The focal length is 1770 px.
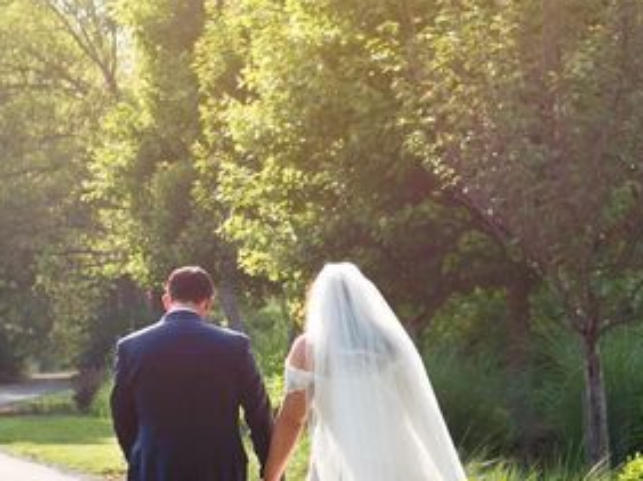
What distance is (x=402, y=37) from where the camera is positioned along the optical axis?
20.2m

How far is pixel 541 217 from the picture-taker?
1538 cm

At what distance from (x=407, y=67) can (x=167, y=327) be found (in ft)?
30.5

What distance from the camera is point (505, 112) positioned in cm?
1520

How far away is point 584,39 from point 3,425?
74.6 ft

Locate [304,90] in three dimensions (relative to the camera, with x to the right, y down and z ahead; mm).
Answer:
(-203, -1815, 21424)

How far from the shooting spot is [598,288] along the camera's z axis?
15699 mm

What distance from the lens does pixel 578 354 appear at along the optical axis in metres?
18.9

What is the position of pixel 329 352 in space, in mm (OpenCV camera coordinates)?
(38, 523, 8306)

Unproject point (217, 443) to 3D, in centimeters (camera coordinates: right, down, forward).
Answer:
(-48, 95, 831)

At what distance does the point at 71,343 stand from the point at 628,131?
168 ft

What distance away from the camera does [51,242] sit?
201ft

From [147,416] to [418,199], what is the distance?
13.0 metres

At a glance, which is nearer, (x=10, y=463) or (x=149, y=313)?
(x=10, y=463)

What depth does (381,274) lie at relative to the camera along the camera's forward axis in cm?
2153

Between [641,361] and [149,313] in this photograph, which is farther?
[149,313]

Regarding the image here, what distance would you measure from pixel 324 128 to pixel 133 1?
559 inches

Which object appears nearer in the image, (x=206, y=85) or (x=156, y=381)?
(x=156, y=381)

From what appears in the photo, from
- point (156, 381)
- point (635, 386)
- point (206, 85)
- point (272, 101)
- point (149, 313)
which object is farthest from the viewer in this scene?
point (149, 313)

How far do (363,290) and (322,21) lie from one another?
13375 millimetres

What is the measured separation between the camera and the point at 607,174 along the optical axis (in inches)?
599

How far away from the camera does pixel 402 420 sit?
8.24 meters

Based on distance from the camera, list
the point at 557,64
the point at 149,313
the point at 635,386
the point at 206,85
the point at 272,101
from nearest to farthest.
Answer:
the point at 557,64 → the point at 635,386 → the point at 272,101 → the point at 206,85 → the point at 149,313
